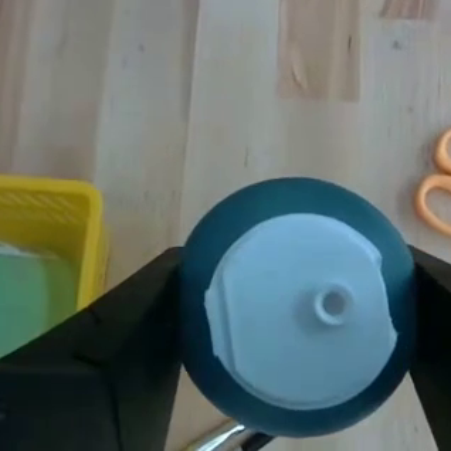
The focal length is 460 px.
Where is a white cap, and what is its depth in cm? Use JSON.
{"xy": [304, 335], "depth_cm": 6.8}
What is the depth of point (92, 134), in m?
0.237
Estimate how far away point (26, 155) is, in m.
0.236
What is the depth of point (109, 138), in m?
0.237
